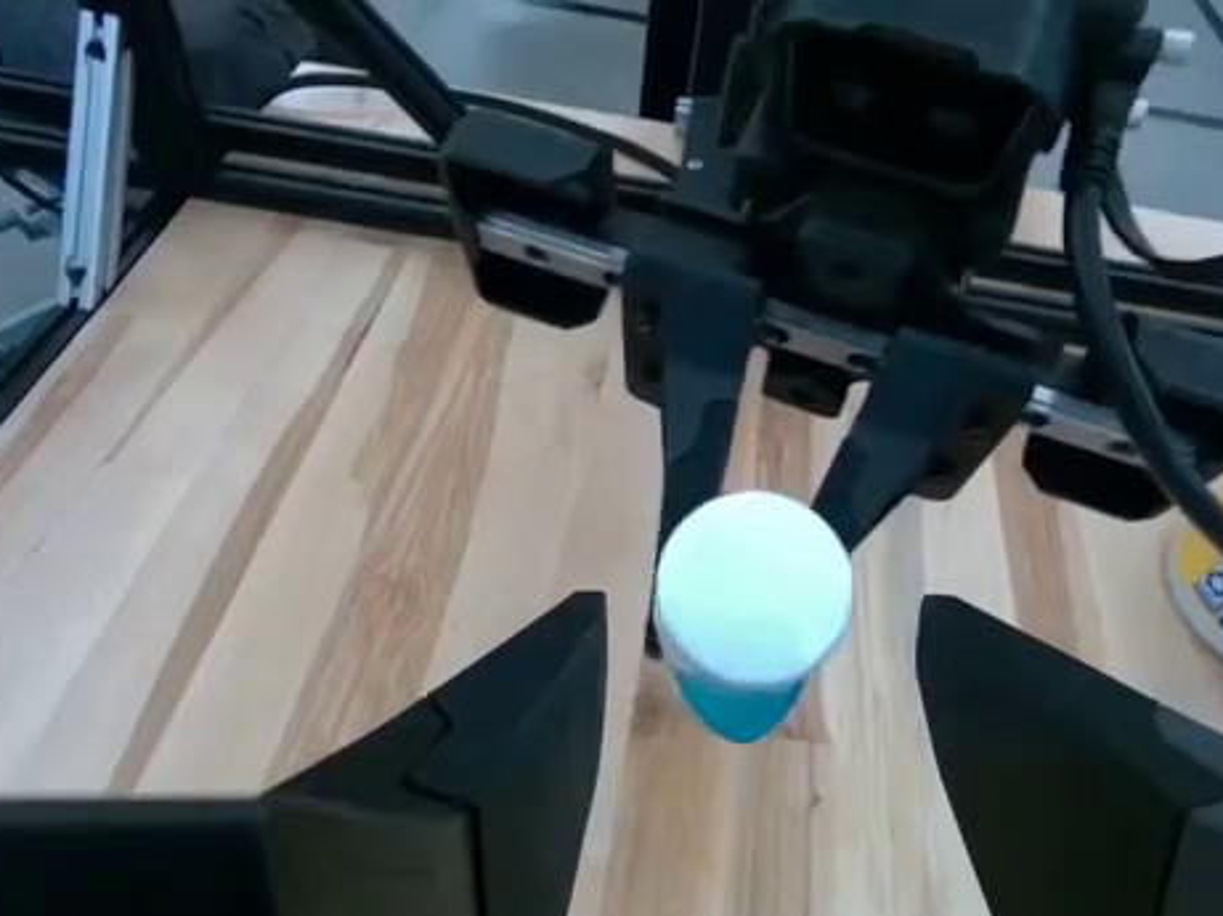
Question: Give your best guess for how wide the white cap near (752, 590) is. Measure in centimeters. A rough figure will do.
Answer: approx. 2 cm

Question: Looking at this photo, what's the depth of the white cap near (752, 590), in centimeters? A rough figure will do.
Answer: approx. 10 cm

